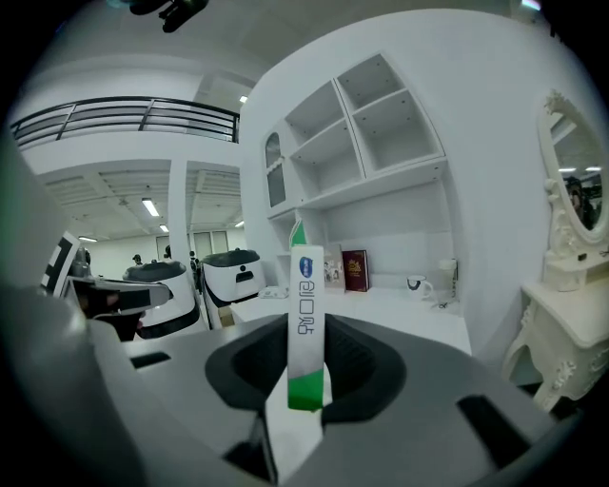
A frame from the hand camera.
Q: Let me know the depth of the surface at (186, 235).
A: Maybe 150.3cm.
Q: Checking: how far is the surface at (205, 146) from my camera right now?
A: It's about 167.0cm away.
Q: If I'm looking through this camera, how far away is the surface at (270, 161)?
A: The surface at (270, 161) sits about 92.0cm away.
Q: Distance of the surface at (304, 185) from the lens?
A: It's roughly 86.0cm from the lens.
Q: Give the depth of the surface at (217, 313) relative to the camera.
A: About 107.1cm.
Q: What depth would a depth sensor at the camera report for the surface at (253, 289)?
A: 126.8cm.
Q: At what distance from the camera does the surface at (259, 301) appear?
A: Its depth is about 78.9cm.
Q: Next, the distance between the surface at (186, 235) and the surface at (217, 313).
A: Close to 111.8cm.
